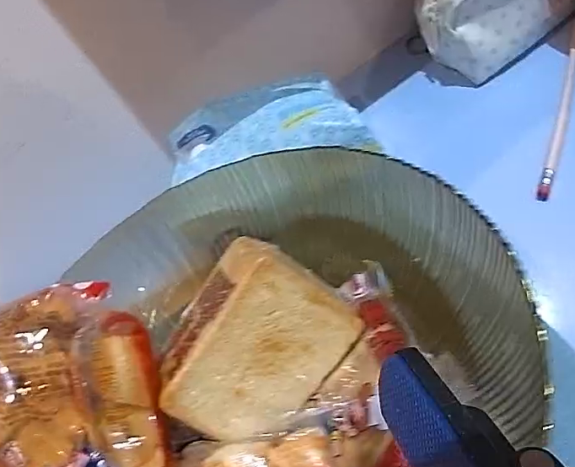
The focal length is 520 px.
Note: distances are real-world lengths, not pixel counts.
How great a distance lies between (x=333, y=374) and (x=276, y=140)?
150mm

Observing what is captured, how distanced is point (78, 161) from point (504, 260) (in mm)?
341

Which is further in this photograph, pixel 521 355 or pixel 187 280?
pixel 187 280

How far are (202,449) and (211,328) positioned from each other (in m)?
0.051

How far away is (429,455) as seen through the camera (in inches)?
3.63

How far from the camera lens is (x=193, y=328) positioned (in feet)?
0.696

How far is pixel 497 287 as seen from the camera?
0.179 m

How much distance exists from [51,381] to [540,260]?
0.244 metres

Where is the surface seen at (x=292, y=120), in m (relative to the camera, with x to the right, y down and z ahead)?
(0.004, -0.067, 0.309)

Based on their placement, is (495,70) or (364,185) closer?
(364,185)

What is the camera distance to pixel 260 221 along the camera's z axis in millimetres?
291

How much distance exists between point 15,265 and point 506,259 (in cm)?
41.3

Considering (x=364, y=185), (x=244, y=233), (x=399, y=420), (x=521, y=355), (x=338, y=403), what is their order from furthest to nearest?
(x=244, y=233) → (x=364, y=185) → (x=338, y=403) → (x=521, y=355) → (x=399, y=420)

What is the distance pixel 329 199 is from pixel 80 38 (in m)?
0.226

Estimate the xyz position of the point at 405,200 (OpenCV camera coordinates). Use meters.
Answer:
(0.053, -0.014, 0.228)

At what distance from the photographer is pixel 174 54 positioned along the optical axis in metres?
0.377

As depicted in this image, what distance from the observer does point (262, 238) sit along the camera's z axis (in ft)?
0.965

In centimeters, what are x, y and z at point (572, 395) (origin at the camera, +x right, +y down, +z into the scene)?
(12.9, 7.0, 19.6)

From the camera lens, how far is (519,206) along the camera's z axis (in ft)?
0.903

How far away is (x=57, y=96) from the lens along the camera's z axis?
1.180 ft

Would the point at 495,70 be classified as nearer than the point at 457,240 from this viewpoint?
No

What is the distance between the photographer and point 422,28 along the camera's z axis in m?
0.342

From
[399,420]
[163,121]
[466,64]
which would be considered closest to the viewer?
[399,420]
